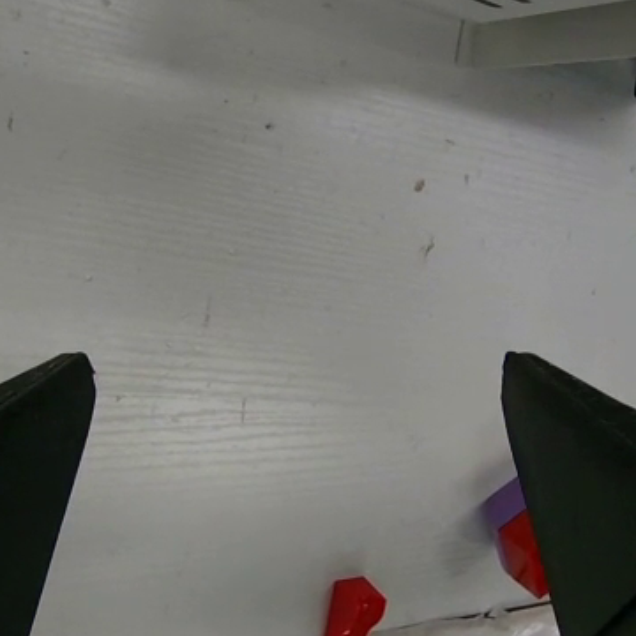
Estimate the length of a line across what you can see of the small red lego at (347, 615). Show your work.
Actual span: about 2.2 cm
Opposite edges: (330, 612), (378, 622)
Span in pixels = sqrt((378 - 330)^2 + (622 - 612)^2) = 49 px
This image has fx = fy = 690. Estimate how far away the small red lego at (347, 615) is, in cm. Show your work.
Depth = focal length * actual span / span in pixels = 690 * 2.2 / 49 = 31.0 cm
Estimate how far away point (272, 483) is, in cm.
27.9
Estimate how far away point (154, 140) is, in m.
0.228
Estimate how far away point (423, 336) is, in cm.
30.0
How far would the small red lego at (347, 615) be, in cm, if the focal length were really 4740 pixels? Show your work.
Depth = focal length * actual span / span in pixels = 4740 * 2.2 / 49 = 212.8 cm
